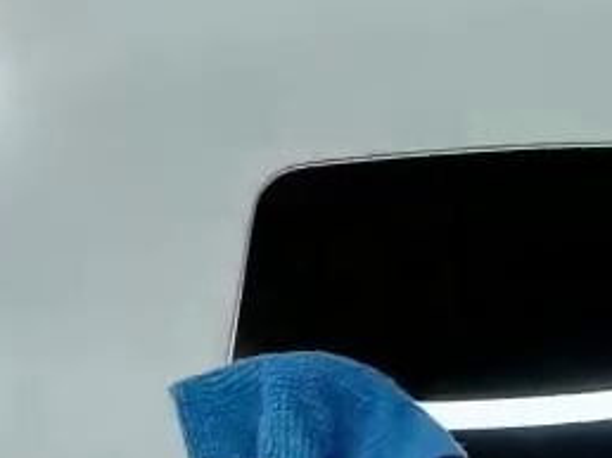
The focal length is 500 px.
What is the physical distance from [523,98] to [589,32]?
0.063m

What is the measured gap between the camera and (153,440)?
0.155 meters

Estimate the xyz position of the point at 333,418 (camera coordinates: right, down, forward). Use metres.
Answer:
(0.007, 0.045, 0.112)

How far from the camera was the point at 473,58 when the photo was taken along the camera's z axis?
20.5 centimetres

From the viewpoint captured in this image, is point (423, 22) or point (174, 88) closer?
point (423, 22)

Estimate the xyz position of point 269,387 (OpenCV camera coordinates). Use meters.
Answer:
(-0.008, 0.037, 0.113)

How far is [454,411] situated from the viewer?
13.1cm

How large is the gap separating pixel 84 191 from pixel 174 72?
8.3 cm

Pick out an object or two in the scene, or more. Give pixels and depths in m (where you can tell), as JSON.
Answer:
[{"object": "white round table", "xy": [74, 119], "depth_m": 0.268}, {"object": "dark rectangular mirror", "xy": [549, 333]}, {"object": "blue cleaning cloth", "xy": [311, 433], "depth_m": 0.108}]

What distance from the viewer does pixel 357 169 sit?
186mm

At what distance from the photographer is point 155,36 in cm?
29.0

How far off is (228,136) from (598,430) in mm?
185

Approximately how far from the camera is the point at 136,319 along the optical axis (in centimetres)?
18.3

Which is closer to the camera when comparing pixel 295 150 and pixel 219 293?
pixel 219 293

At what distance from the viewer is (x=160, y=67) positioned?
268mm

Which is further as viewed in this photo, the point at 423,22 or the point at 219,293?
the point at 423,22

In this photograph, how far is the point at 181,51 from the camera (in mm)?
270

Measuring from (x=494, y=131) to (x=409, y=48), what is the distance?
65mm
